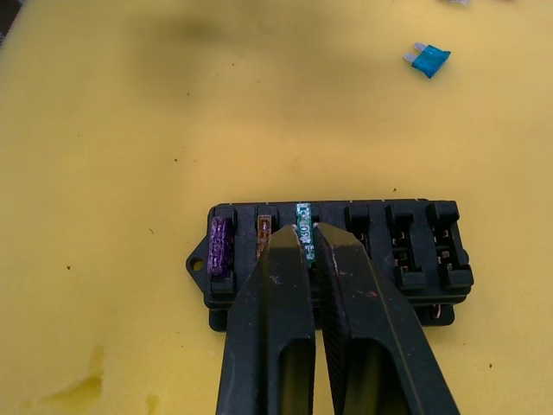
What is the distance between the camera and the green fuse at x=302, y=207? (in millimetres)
Somewhere near 128 millimetres.

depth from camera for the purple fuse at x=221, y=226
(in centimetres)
12.3 centimetres from the camera.

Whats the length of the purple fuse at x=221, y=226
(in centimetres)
It comes to about 2.1 centimetres.

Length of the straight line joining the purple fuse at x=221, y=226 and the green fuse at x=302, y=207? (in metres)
roughly 0.031 metres

